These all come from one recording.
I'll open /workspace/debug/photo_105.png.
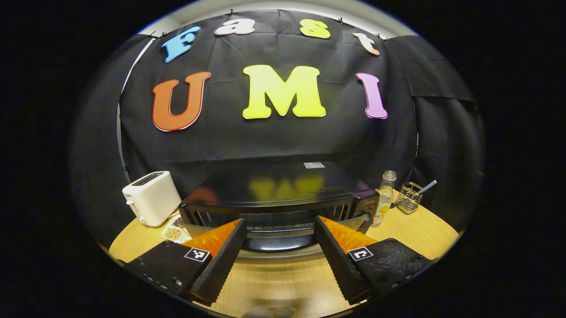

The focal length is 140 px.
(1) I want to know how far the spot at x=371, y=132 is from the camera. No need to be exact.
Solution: 57 cm
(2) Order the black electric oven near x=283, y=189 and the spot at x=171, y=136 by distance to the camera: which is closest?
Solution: The black electric oven near x=283, y=189
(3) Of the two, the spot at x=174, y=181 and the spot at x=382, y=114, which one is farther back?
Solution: The spot at x=382, y=114
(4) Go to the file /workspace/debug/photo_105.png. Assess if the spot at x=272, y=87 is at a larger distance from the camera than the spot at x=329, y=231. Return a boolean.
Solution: True
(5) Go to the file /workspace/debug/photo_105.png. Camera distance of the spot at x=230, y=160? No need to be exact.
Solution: 51 cm
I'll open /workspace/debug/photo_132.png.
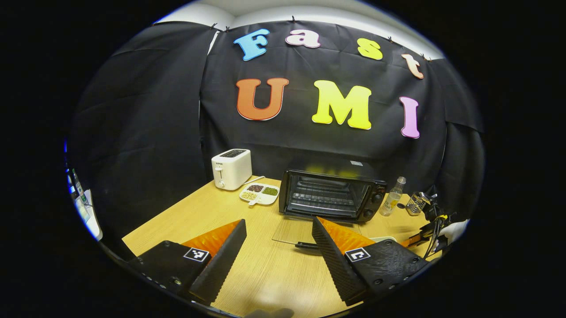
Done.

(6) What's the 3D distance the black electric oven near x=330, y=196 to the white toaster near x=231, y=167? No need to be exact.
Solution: 40 cm
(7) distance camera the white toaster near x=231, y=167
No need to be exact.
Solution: 53 cm
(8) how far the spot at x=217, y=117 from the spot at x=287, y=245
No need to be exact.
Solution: 78 cm
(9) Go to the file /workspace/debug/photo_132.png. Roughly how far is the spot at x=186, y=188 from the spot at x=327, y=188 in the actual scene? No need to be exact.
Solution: 79 cm
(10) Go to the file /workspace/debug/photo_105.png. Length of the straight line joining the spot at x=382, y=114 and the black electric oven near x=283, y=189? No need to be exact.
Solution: 70 cm
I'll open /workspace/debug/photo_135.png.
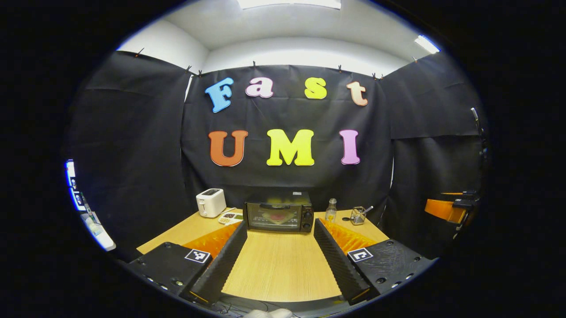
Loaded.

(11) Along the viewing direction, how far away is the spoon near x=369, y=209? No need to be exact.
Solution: 61 cm
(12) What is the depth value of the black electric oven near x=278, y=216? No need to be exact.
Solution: 62 cm
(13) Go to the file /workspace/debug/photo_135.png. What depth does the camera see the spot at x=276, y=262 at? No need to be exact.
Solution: 40 cm
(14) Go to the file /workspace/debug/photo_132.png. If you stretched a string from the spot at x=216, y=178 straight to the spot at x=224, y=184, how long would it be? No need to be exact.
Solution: 5 cm
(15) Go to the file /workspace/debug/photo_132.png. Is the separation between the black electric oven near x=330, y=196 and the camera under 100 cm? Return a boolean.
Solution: True
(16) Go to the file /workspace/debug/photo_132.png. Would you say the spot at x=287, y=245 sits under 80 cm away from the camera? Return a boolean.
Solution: True
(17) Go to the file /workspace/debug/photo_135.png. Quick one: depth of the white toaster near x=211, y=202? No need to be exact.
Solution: 70 cm
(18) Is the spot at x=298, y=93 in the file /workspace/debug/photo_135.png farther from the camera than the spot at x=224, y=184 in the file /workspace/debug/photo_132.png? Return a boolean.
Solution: True
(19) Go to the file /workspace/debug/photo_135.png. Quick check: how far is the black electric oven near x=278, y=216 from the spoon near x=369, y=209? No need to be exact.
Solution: 48 cm
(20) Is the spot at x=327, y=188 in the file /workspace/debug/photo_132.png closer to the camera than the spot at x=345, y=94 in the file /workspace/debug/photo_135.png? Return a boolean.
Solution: True
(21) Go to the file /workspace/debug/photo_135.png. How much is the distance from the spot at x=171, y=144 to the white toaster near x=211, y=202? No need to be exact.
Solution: 57 cm
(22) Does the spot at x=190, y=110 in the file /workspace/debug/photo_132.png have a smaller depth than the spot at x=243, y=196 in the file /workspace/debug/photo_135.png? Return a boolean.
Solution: True
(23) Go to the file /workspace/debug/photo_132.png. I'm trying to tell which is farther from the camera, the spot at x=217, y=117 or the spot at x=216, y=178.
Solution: The spot at x=217, y=117
